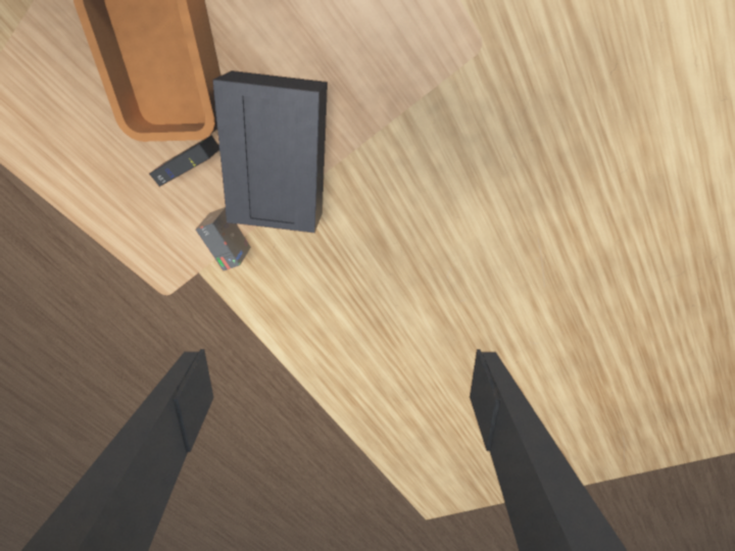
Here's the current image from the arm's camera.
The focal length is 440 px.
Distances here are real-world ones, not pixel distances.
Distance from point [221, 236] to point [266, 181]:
8 centimeters
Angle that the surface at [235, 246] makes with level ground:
89 deg
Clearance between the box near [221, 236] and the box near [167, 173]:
5 centimeters
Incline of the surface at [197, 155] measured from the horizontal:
1 deg
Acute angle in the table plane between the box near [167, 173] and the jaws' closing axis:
28 deg
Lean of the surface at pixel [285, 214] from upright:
90 deg
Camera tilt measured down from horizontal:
56 deg
